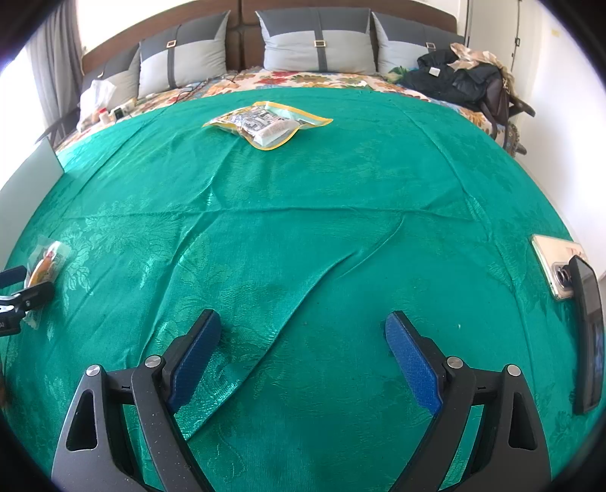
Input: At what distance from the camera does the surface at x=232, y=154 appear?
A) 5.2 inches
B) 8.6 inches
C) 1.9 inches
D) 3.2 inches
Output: B
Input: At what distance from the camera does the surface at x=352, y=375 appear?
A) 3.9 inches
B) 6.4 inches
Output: A
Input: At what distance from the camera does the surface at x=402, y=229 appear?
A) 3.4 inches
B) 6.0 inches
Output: B
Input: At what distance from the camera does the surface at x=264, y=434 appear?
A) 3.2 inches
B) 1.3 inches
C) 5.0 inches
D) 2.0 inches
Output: A
